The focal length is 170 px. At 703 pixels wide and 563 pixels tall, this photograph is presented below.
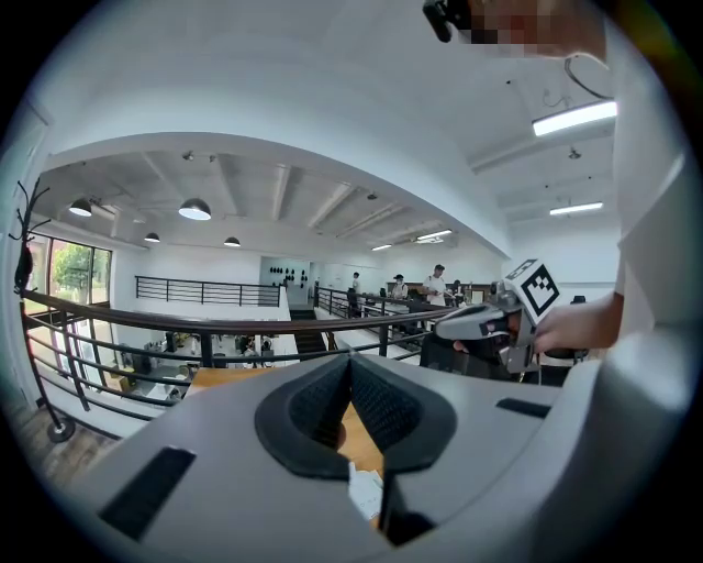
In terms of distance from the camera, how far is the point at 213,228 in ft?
14.96

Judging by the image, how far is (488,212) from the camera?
2738mm

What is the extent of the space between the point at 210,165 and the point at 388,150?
3.71 m

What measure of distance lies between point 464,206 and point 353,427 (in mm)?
2934

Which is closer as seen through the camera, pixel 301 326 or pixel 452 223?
pixel 301 326

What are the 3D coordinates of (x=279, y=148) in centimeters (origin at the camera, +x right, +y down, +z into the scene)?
(-48.2, -88.4, 93.5)

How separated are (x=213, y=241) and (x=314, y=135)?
5586mm

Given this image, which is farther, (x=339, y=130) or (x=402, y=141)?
(x=402, y=141)

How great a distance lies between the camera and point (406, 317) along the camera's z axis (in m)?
1.51

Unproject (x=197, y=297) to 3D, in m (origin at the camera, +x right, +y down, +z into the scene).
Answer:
(-5.162, 0.736, 4.442)

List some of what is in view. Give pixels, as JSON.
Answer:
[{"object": "pack", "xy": [363, 494]}]

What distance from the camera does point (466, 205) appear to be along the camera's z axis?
2.20 meters

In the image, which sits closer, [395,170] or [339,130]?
[339,130]

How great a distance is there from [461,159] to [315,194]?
356.0cm

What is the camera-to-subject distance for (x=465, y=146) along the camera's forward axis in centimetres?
206.6

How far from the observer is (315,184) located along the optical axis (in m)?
3.81

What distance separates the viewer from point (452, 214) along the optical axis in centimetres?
190.0

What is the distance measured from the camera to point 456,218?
1963 mm
